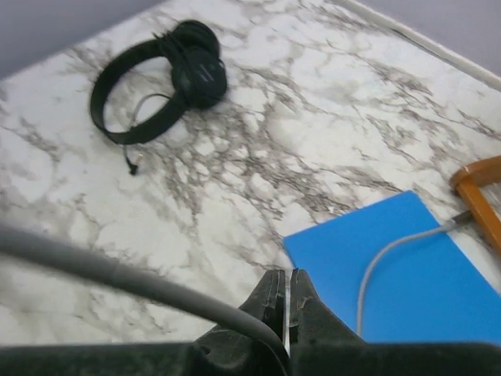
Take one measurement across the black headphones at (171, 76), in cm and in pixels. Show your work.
Actual size ≈ 18.0 cm
Opposite edges: (93, 120), (219, 50)
Apparent size = √((219 − 93)² + (120 − 50)²) = 144 px
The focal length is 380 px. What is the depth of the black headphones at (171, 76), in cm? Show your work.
Depth = focal length × actual size ÷ apparent size = 380 × 18.0 ÷ 144 = 47.5 cm
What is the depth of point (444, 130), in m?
0.47
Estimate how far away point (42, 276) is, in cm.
36.9
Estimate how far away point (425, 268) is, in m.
0.37
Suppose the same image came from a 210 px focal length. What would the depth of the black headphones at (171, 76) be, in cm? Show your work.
Depth = focal length × actual size ÷ apparent size = 210 × 18.0 ÷ 144 = 26.2 cm
